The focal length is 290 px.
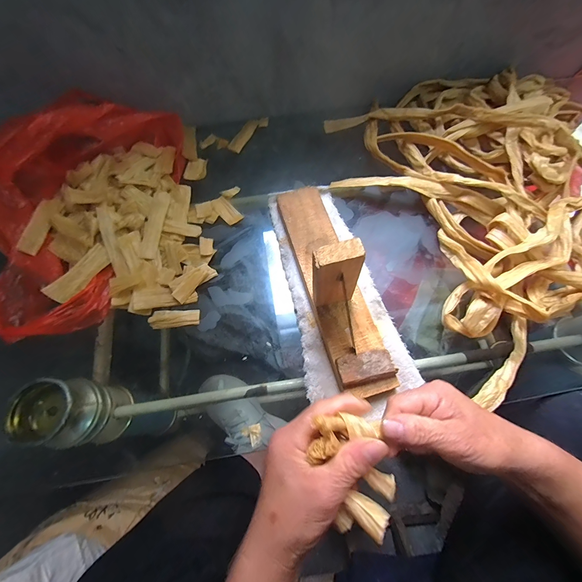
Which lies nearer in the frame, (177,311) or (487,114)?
(177,311)

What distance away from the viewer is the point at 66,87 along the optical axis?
0.415 m

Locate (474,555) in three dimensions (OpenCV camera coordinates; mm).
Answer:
(203, 293, 317)

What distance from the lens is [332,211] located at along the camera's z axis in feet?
1.322

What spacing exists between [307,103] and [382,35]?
135 mm

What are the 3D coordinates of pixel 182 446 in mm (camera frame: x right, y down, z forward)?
(-238, 340, 626)

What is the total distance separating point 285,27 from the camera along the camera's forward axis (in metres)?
0.383

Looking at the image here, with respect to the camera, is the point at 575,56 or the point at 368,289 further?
the point at 575,56

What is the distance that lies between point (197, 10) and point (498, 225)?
1.524ft

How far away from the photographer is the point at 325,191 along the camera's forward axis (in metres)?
0.414

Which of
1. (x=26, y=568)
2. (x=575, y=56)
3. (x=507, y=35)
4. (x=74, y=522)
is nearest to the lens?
(x=26, y=568)

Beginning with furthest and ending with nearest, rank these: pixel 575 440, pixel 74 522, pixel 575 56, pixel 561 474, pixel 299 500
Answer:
pixel 575 56 → pixel 74 522 → pixel 575 440 → pixel 561 474 → pixel 299 500

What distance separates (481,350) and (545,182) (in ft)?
0.799

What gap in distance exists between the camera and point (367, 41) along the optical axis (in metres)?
0.411

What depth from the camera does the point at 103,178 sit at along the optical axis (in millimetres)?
417

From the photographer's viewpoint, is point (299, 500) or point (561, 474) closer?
point (299, 500)

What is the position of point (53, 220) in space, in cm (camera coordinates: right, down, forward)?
(-31.3, -9.2, 37.7)

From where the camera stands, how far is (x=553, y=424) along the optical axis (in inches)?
12.28

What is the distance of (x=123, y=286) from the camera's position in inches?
13.68

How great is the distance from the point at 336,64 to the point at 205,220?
0.302 meters

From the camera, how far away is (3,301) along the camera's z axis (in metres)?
0.347

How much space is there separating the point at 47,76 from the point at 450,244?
598mm

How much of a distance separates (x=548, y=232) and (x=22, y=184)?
66.2cm
